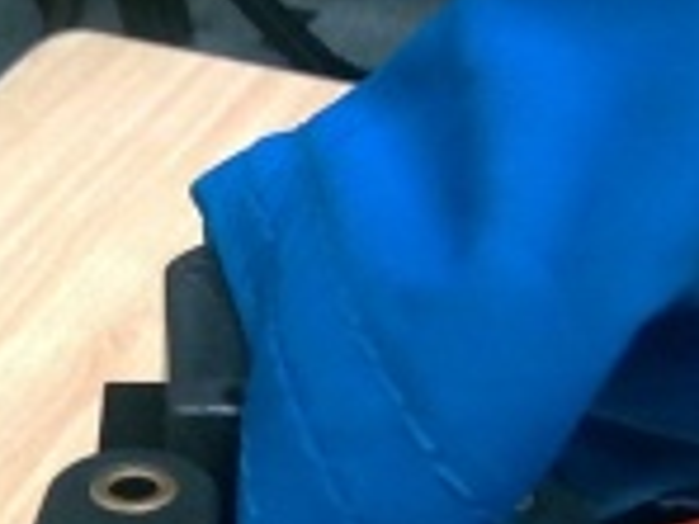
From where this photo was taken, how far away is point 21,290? I'd estimate 18 inches.
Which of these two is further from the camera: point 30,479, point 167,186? Point 167,186 is farther.
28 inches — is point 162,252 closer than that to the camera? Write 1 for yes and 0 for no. 1
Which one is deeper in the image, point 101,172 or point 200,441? Probably point 101,172.
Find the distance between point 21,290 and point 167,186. Close to 3 inches.
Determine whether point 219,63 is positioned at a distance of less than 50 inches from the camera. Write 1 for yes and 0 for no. 1
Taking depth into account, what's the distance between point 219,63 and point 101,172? Approximately 4 inches.
